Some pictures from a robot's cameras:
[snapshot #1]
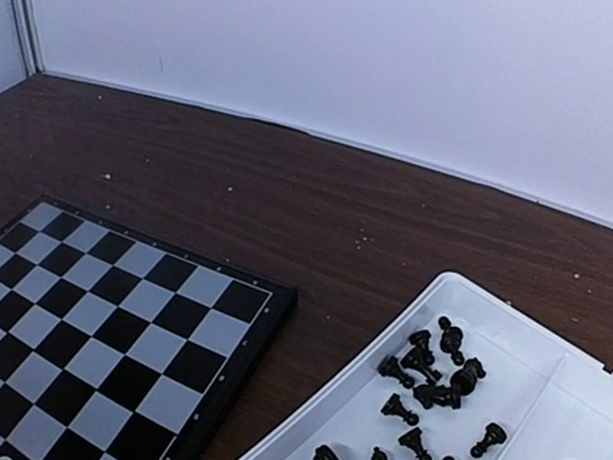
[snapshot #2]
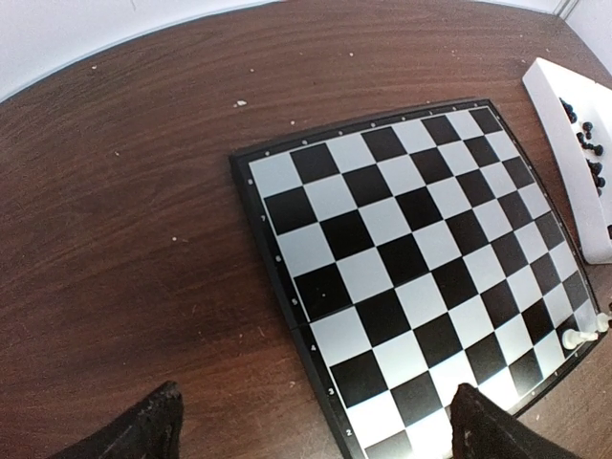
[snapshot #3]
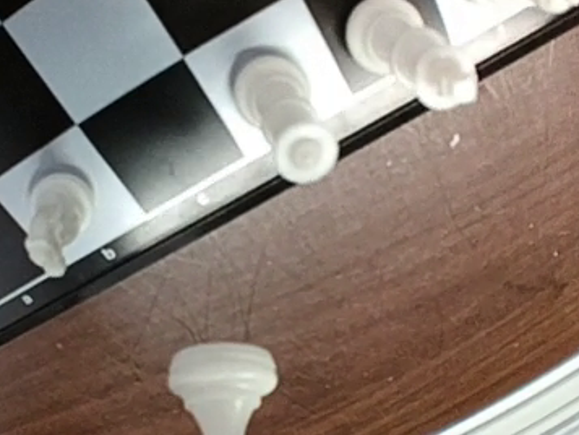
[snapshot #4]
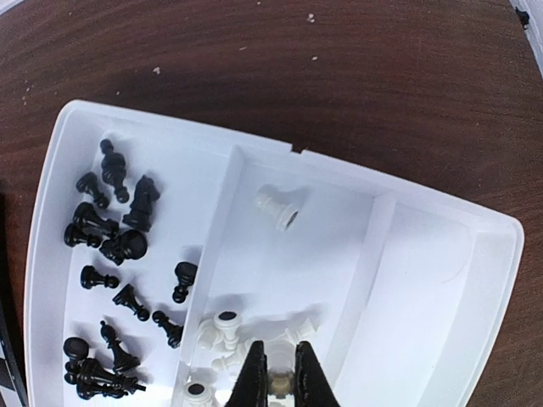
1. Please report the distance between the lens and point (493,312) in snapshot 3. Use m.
It's 0.220 m away.
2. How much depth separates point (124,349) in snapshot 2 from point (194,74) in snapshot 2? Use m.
Looks like 0.088 m.
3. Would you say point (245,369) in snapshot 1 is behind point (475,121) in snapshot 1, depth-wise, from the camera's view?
No.
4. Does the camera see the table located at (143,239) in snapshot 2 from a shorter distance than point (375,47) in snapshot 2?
Yes.
